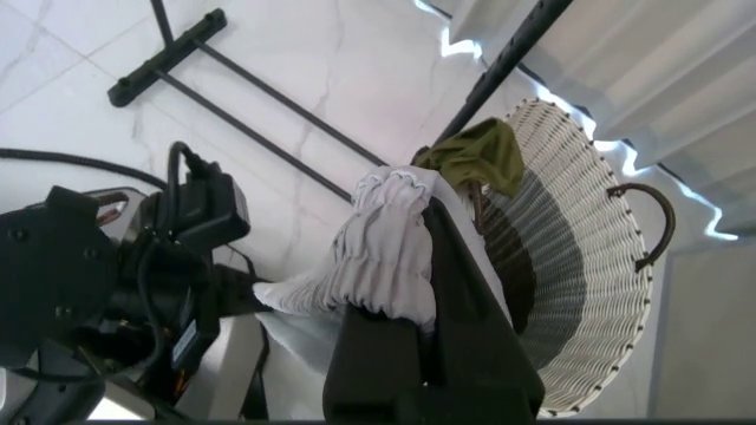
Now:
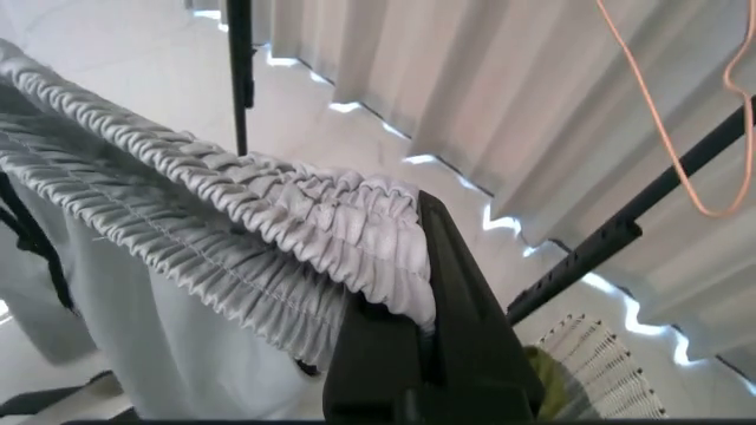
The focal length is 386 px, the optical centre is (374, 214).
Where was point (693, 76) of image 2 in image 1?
out of view
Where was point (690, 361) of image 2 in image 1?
[636, 171]
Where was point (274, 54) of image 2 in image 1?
out of view
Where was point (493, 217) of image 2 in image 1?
[451, 41]
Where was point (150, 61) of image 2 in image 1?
out of view
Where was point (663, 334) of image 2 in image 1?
[614, 150]
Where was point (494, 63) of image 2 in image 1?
out of view
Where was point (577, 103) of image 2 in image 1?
out of view
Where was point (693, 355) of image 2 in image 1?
[640, 165]
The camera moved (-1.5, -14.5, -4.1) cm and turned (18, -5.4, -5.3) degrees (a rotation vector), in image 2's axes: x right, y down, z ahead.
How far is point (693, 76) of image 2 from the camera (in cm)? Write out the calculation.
In image 1: out of view, so can't triangulate
Estimated depth ≈ 87.3 cm
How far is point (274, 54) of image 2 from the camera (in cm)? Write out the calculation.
In image 1: out of view, so can't triangulate
Estimated depth ≈ 174.1 cm
